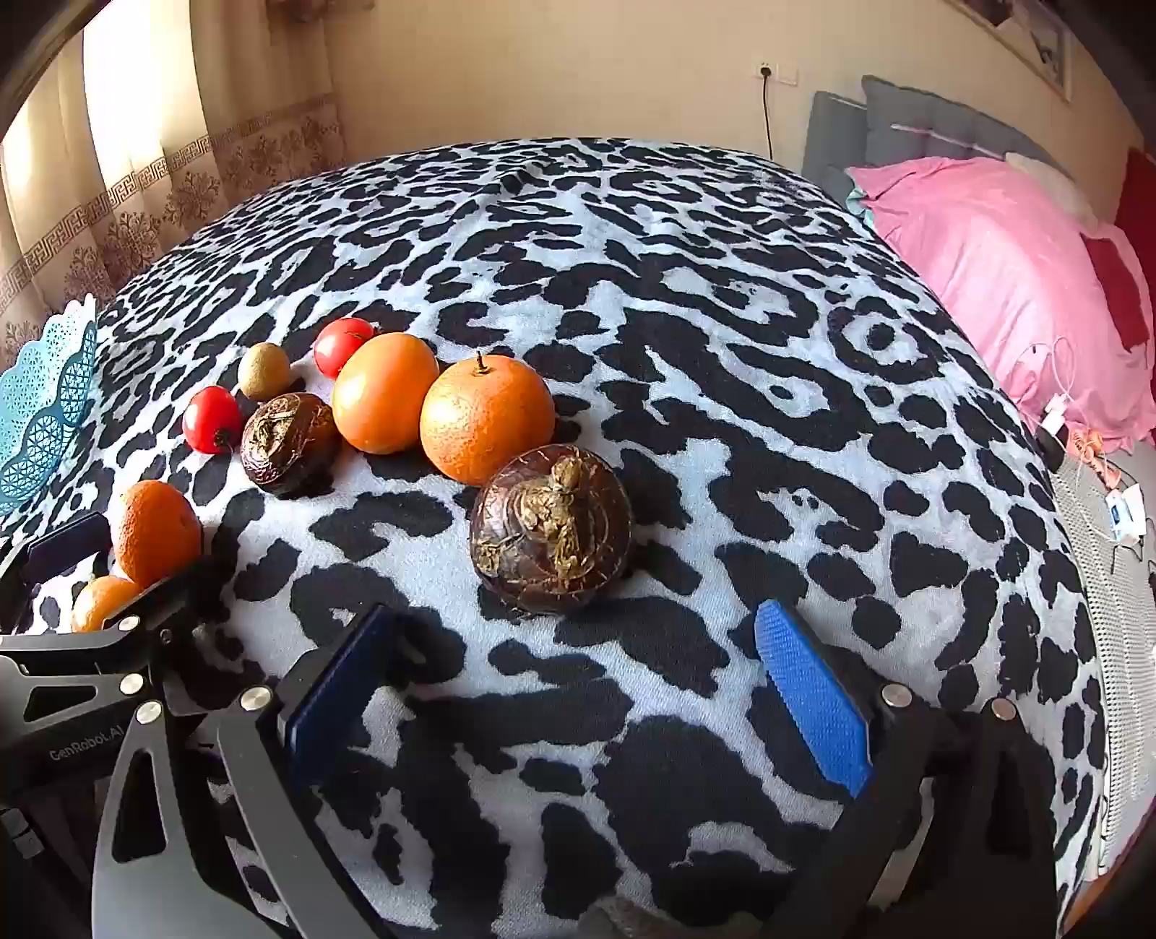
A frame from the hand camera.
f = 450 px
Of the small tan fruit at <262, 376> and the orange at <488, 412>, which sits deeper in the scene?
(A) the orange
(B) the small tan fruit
B
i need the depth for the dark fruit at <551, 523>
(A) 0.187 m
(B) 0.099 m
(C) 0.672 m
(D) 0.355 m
B
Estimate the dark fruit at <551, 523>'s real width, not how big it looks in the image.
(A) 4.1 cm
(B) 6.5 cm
A
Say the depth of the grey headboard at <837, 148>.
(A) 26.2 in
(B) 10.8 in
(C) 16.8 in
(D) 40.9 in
D
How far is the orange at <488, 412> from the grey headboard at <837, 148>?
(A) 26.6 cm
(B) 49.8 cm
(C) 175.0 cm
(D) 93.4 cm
C
